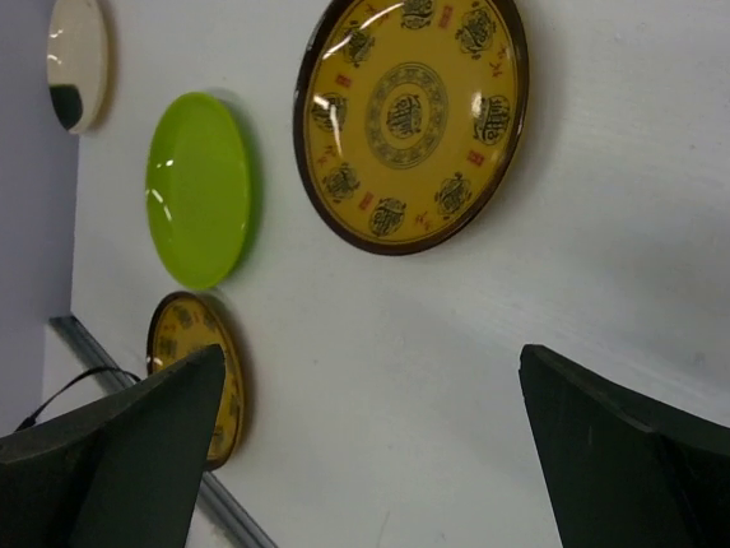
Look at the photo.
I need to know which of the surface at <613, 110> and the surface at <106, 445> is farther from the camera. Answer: The surface at <613, 110>.
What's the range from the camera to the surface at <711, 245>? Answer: 181 millimetres.
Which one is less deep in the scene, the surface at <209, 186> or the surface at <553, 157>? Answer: The surface at <553, 157>.
